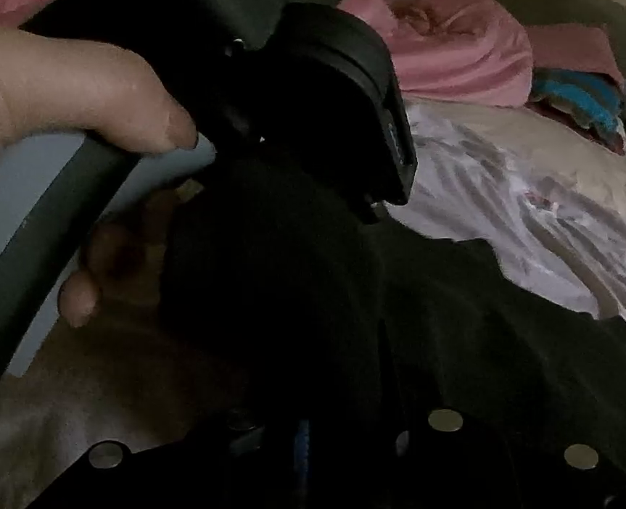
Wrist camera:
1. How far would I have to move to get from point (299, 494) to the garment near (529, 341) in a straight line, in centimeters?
approximately 19.0 centimeters
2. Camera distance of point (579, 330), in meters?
approximately 0.244 meters
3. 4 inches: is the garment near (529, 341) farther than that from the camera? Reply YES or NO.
YES
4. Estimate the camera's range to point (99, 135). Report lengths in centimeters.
approximately 9.8 centimeters
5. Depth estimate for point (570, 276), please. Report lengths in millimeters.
approximately 350 millimeters
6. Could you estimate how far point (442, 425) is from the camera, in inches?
approximately 3.2 inches
